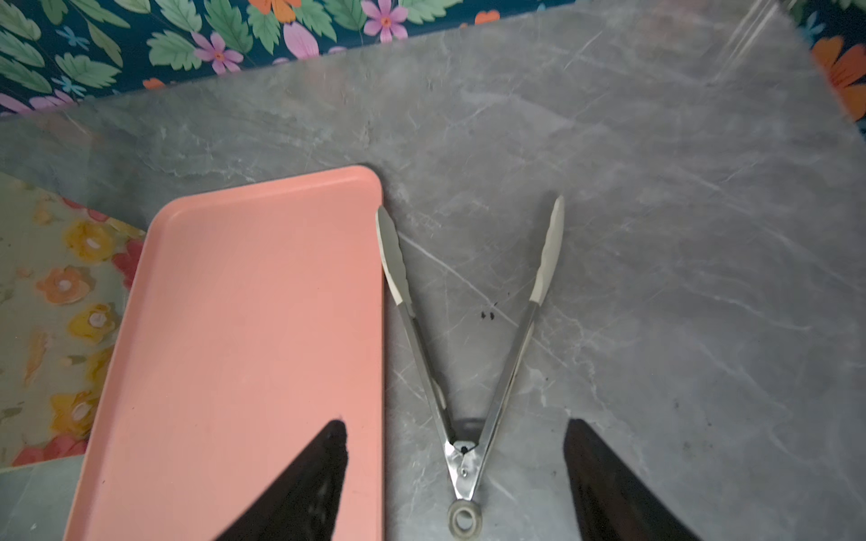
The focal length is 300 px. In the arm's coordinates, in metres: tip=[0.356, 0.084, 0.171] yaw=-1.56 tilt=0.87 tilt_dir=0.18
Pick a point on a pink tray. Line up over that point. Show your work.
Pink tray: pixel (248, 352)
Spot straight below the gripper: (486, 411)
Gap right in the image ≈ -0.219 m
Gap up in the image ≈ 0.045 m
Image right, in the arm's axes = (cos(yaw), sin(yaw)) = (cos(-1.56), sin(-1.56)) = (0.011, -1.000)
Image up, in the arm's axes = (-sin(yaw), cos(yaw)) = (1.000, 0.011)
Move = gap right * image right + gap up * image up = -0.219 * (0.011, -1.000) + 0.045 * (1.000, 0.011) = (0.043, 0.219) m
New position = tip + move = (0.356, 0.084) + (0.043, 0.219) = (0.399, 0.303) m
Length of the move = sqrt(0.043^2 + 0.219^2) = 0.223 m
Lined up before moving (within 0.02 m)? 0.223 >= 0.02, so no
